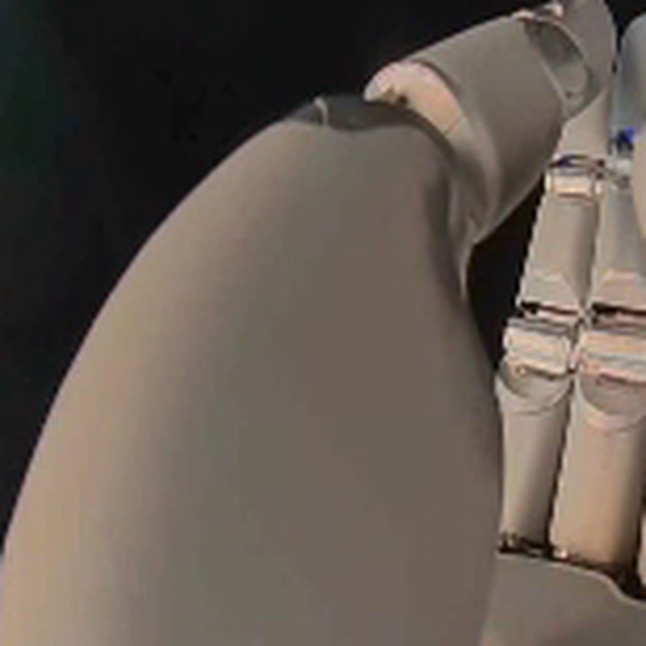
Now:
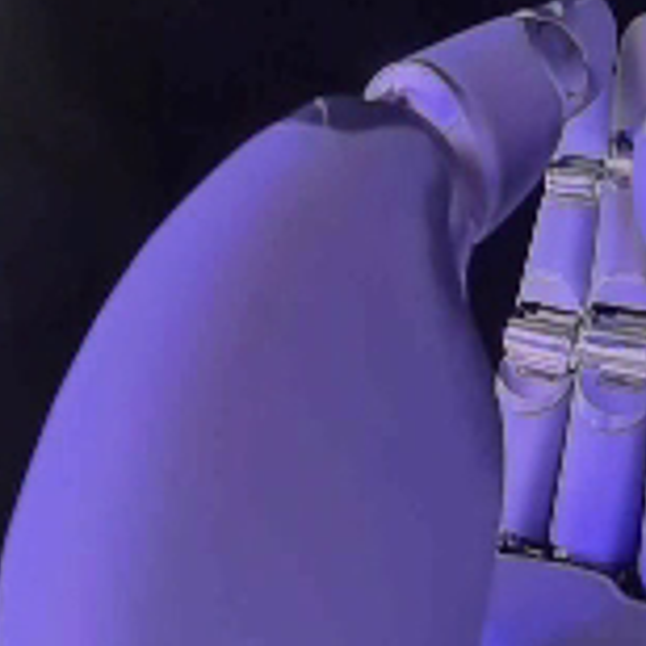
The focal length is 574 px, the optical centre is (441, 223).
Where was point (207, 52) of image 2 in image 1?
[213, 27]
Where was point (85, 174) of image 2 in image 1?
[94, 154]
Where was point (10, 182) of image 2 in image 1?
[18, 167]
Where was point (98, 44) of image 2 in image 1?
[103, 24]
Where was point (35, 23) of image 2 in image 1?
[39, 7]
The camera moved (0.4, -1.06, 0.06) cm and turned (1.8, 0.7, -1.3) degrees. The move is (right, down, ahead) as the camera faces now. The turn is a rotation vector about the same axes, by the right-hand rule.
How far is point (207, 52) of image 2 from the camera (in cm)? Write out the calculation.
In image 1: (213, 27)
Lens distortion: too large to triangulate
Depth by eye ≈ 70.2 cm
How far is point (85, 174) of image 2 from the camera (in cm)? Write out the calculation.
In image 1: (94, 154)
Lens distortion: too large to triangulate
Depth by eye ≈ 71.7 cm
